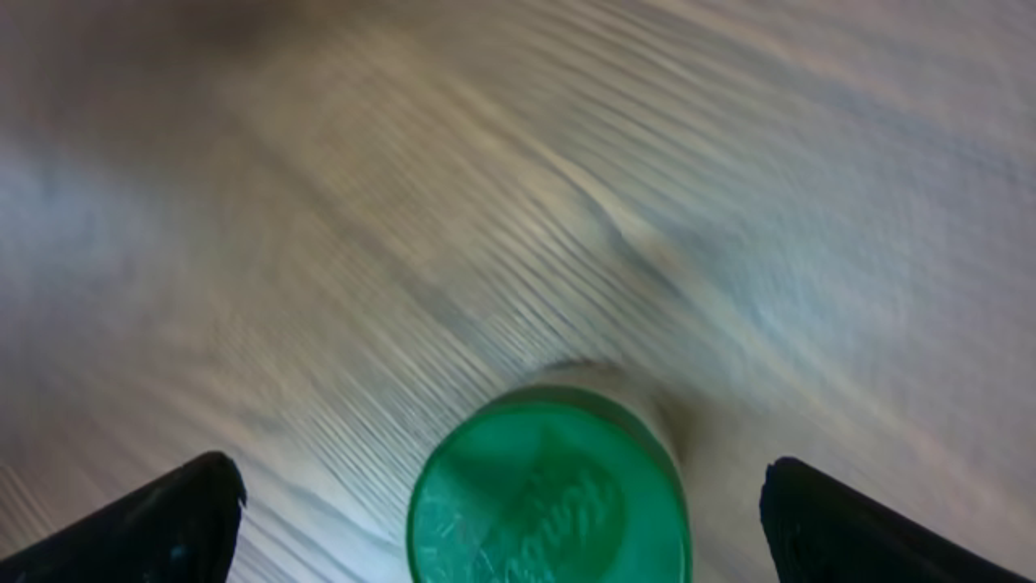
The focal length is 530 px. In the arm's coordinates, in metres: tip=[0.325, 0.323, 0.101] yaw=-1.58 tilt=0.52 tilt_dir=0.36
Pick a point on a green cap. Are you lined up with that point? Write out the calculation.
Green cap: pixel (547, 504)
Going straight down, the gripper lands at: (531, 453)
Offset right in the image ≈ 0.003 m
Offset up in the image ≈ -0.011 m
Image right, in the arm's axes = (cos(yaw), sin(yaw)) = (cos(-1.58), sin(-1.58)) = (-0.009, -1.000)
Image up, in the arm's axes = (-sin(yaw), cos(yaw)) = (1.000, -0.009)
Move = offset right × image right + offset up × image up = 0.003 × (-0.009, -1.000) + (-0.011) × (1.000, -0.009) = (-0.011, -0.003) m
Target = tip + move = (0.325, 0.323) + (-0.011, -0.003) = (0.314, 0.320) m
Length of the move = √((-0.011)² + (-0.003)²) = 0.011 m
Lined up (within 0.02 m)? 0.011 < 0.02, so yes
